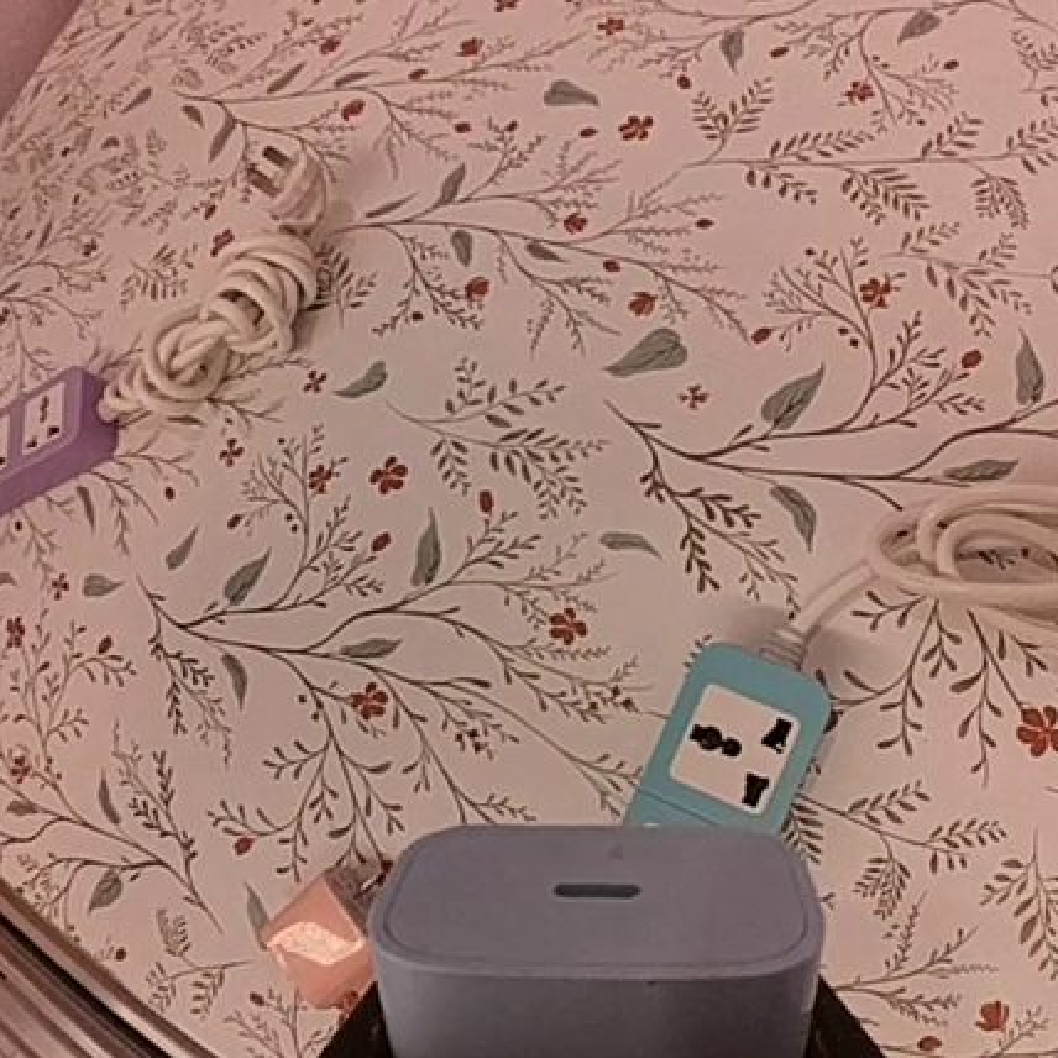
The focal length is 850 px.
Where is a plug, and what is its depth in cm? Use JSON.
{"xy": [745, 727], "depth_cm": 26.6}
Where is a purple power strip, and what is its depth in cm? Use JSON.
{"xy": [48, 436], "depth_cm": 38.5}
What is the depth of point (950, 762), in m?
0.274
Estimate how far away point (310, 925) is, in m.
0.296
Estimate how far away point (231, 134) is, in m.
0.439
